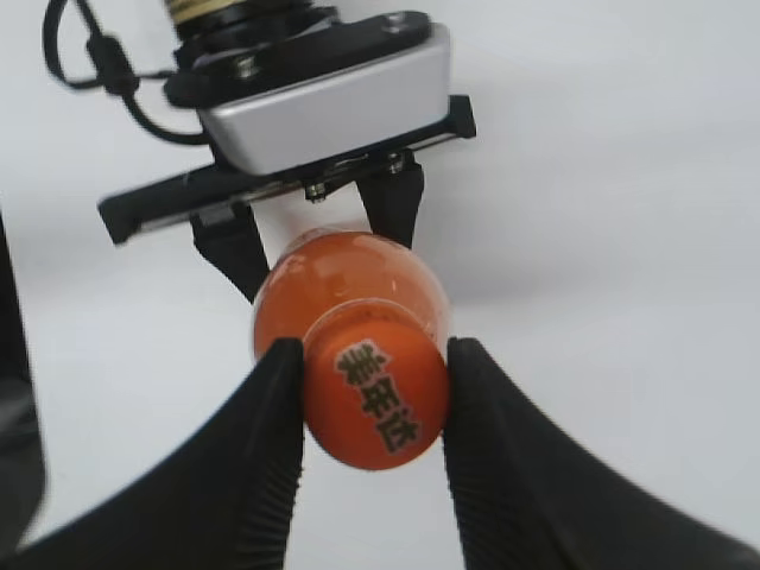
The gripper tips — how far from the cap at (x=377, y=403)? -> 0.013 m
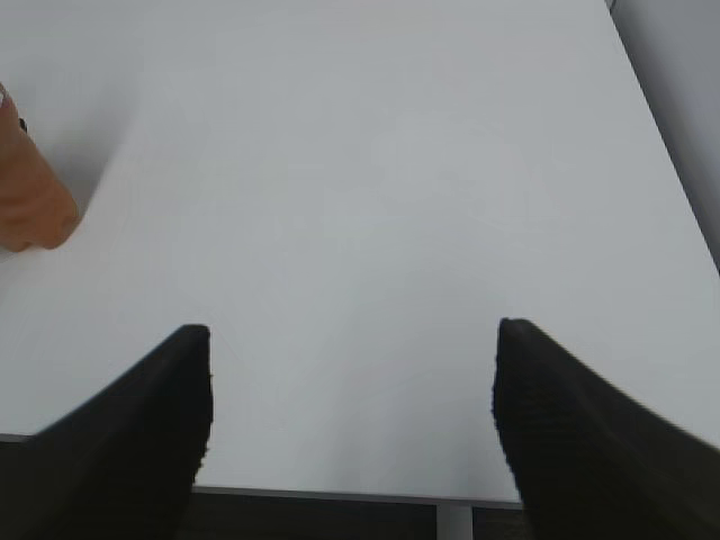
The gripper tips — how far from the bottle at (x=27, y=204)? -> 0.363 m
